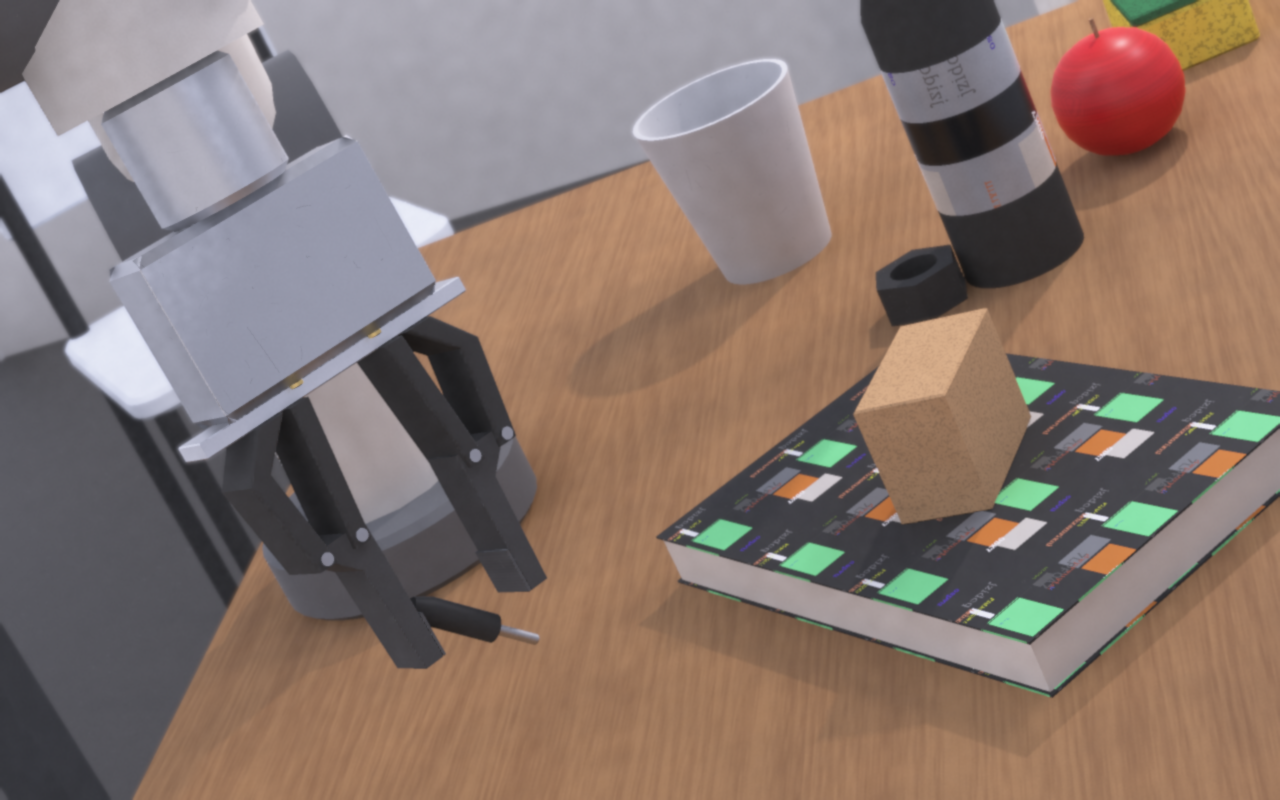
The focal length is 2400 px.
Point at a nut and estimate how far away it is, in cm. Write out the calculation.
Position in the image: (921, 285)
Endpoints: (881, 301), (960, 269)
Size in pixels = sqrt((960 - 881)^2 + (301 - 269)^2) = 85 px
True size ≈ 4.0 cm
Depth = focal length * true size / size in pixels = 2400 * 4.0 / 85 = 112.9 cm
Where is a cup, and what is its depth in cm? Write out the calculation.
Position in the image: (740, 169)
Endpoints: (674, 198), (809, 153)
Size in pixels = sqrt((809 - 674)^2 + (198 - 153)^2) = 142 px
True size ≈ 7.4 cm
Depth = focal length * true size / size in pixels = 2400 * 7.4 / 142 = 125.1 cm
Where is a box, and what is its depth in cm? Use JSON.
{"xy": [943, 417], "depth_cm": 88.5}
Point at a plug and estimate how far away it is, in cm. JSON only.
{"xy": [468, 621], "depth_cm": 82.9}
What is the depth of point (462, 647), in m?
1.039
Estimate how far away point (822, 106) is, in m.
1.480
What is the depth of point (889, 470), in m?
0.906
